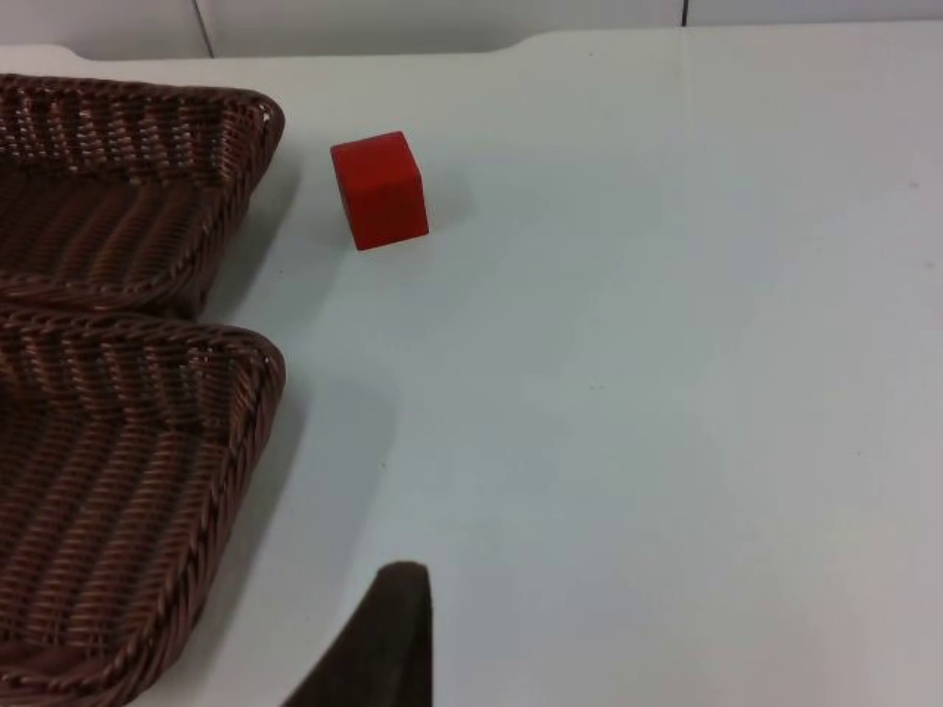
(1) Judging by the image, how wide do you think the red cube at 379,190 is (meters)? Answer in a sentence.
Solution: The width across the red cube at 379,190 works out to 0.051m.
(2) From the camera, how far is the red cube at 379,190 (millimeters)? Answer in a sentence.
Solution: Seen from the camera, the red cube at 379,190 lies at a depth of 553mm.
